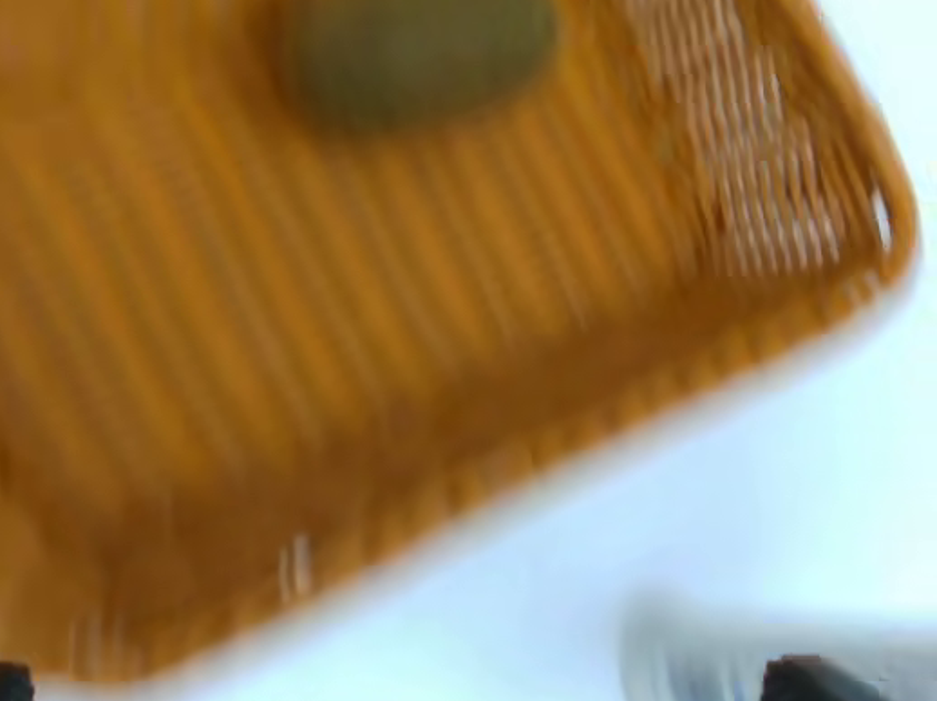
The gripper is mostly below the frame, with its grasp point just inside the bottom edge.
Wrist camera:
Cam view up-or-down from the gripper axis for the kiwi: up
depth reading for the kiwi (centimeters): 31.0
